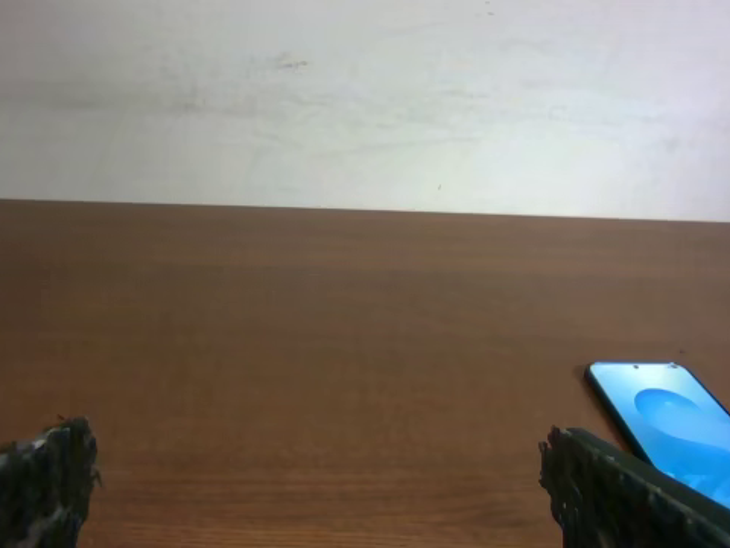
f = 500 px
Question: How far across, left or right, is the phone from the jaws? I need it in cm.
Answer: right 22.9 centimetres

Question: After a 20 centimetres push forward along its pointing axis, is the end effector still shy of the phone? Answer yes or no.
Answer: no

